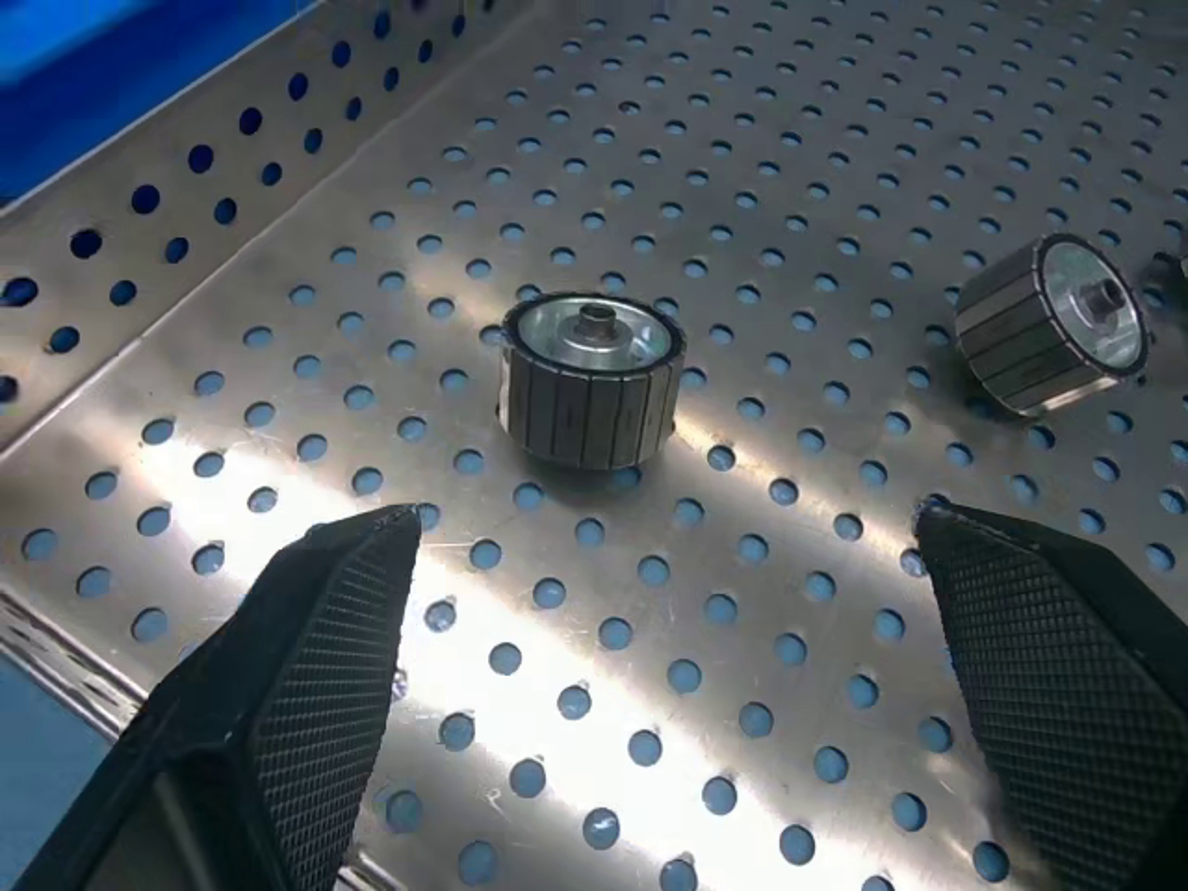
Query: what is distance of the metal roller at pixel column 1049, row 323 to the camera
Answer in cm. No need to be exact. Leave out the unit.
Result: 16
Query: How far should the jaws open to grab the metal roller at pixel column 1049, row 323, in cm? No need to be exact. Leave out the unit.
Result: 4
